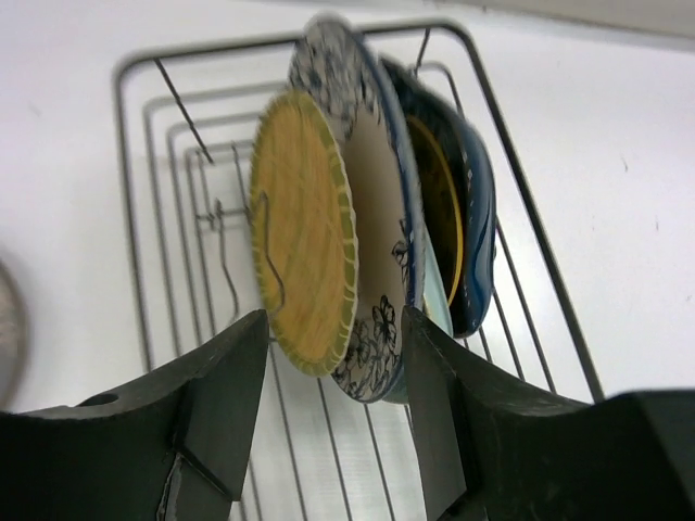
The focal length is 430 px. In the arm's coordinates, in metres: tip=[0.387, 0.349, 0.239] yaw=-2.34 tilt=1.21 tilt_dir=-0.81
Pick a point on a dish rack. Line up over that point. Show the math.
Dish rack: at (331, 456)
Going straight down, the gripper lands at: (325, 353)
Offset right in the image: about 0.009 m
Offset up in the image: about -0.064 m
Image right, in the arm's axes = (cos(yaw), sin(yaw)) = (cos(-2.34), sin(-2.34)) = (-0.696, -0.718)
Image up, in the arm's axes = (-sin(yaw), cos(yaw)) = (0.718, -0.696)
Move = offset right * image right + offset up * image up = 0.009 * (-0.696, -0.718) + (-0.064) * (0.718, -0.696) = (-0.052, 0.038) m
New position = tip + move = (0.387, 0.349) + (-0.052, 0.038) = (0.335, 0.387) m
Distance to move = sqrt((-0.052)^2 + 0.038^2) = 0.064 m
Lined up to begin with (within 0.02 m)? 0.064 >= 0.02, so no
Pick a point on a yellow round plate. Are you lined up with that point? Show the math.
Yellow round plate: at (300, 189)
Going straight down, the gripper lands at: (325, 353)
Offset right in the image: about -0.016 m
Offset up in the image: about 0.091 m
Image right, in the arm's axes = (cos(yaw), sin(yaw)) = (cos(-2.34), sin(-2.34)) = (-0.696, -0.718)
Image up, in the arm's axes = (-sin(yaw), cos(yaw)) = (0.718, -0.696)
Move = offset right * image right + offset up * image up = -0.016 * (-0.696, -0.718) + 0.091 * (0.718, -0.696) = (0.076, -0.052) m
New position = tip + move = (0.387, 0.349) + (0.076, -0.052) = (0.463, 0.297) m
Distance to move = sqrt(0.076^2 + (-0.052)^2) = 0.092 m
Lined up (within 0.02 m)? 0.092 >= 0.02, so no
